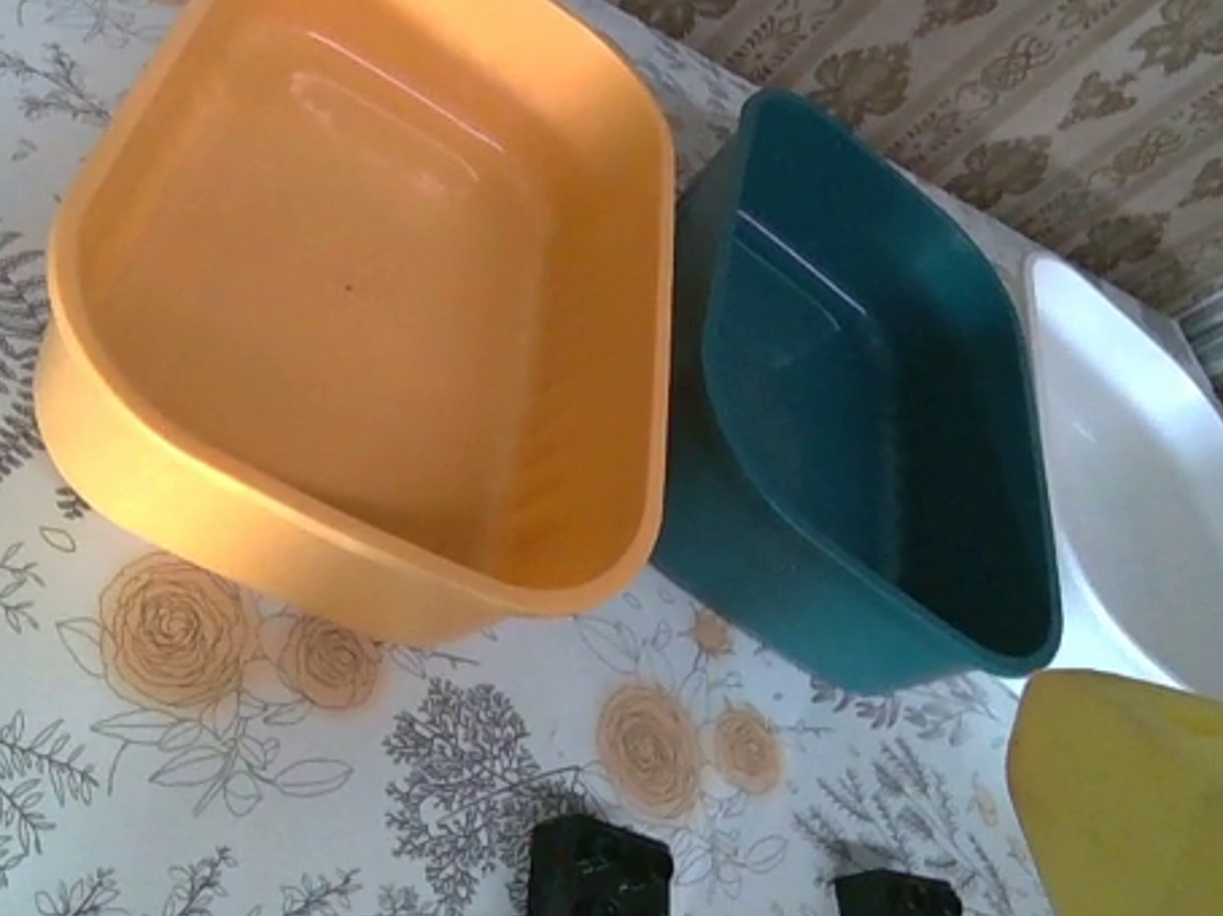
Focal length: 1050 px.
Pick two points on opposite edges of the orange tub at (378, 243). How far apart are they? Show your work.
Physical size ≈ 16.1 cm
Opposite edges: (106, 131), (665, 429)
Size in pixels = √((665 − 106)² + (429 − 131)²) = 633 px
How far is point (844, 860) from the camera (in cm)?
33.2
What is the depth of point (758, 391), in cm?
44.0
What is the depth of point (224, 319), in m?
0.306
